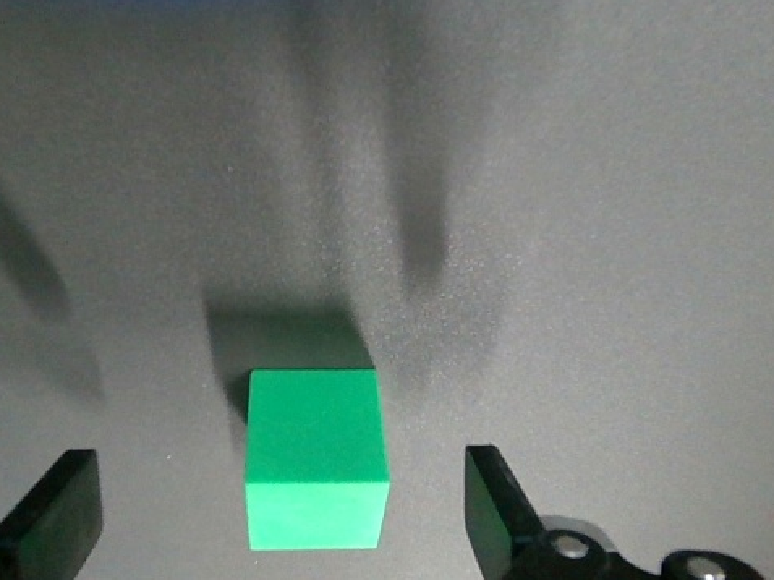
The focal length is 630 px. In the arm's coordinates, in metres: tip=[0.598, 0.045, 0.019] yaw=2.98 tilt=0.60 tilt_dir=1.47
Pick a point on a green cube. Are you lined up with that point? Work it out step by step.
Green cube: at (314, 457)
Going straight down, the gripper lands at: (284, 489)
Gap right in the picture ≈ 0.008 m
Gap up in the picture ≈ 0.018 m
Picture right, in the arm's axes = (cos(yaw), sin(yaw)) = (cos(2.98), sin(2.98)) = (-0.987, 0.161)
Picture up, in the arm's axes = (-sin(yaw), cos(yaw)) = (-0.161, -0.987)
Move = gap right × picture right + gap up × picture up = 0.008 × (-0.987, 0.161) + 0.018 × (-0.161, -0.987) = (-0.011, -0.016) m
New position = tip + move = (0.598, 0.045) + (-0.011, -0.016) = (0.587, 0.029) m
Length of the move = √((-0.011)² + (-0.016)²) = 0.019 m
Lined up (within 0.02 m)? 0.019 < 0.02, so yes
